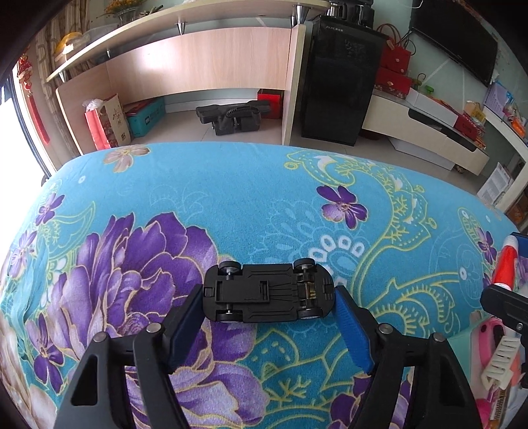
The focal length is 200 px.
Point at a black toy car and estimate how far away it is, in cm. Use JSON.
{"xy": [279, 292], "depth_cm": 10.8}
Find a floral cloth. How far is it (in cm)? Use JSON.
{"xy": [114, 243], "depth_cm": 13.7}
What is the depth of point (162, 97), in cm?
108.3
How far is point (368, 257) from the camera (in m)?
0.141
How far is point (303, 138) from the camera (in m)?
1.023
